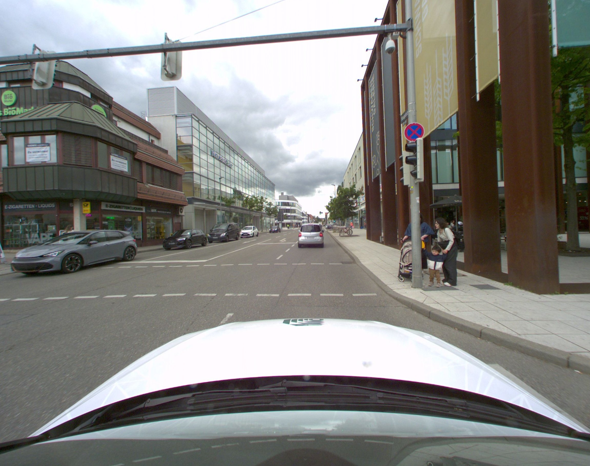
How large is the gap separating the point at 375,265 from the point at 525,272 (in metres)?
4.01

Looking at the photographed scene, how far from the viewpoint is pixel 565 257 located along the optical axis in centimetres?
846

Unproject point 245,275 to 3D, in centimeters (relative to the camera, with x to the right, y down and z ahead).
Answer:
(-149, 125, 758)

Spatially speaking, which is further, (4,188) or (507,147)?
(4,188)

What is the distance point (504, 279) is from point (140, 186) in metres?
21.9

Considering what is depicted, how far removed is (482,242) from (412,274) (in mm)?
2667

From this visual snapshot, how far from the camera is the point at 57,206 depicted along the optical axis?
595 inches

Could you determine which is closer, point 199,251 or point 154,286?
point 154,286

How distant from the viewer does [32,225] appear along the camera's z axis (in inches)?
754

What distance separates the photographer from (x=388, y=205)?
1491 centimetres

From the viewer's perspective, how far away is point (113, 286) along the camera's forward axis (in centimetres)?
670

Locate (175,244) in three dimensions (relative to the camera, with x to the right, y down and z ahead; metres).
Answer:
(-8.15, 0.74, 17.17)

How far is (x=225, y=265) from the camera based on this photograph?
956 cm

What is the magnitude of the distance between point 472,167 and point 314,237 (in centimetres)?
946

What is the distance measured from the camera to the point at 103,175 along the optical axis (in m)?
15.2

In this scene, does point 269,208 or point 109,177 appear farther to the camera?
point 269,208

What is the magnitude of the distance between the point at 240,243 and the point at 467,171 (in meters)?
16.9

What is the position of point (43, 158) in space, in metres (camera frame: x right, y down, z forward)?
(-14.04, -4.12, 14.05)

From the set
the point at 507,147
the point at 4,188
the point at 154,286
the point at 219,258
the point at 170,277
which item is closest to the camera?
the point at 507,147

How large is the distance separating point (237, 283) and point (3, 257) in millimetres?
13018

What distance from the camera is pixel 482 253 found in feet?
21.6

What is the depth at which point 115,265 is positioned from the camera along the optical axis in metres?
10.5

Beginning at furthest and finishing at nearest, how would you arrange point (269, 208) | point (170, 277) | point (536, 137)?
point (269, 208)
point (170, 277)
point (536, 137)
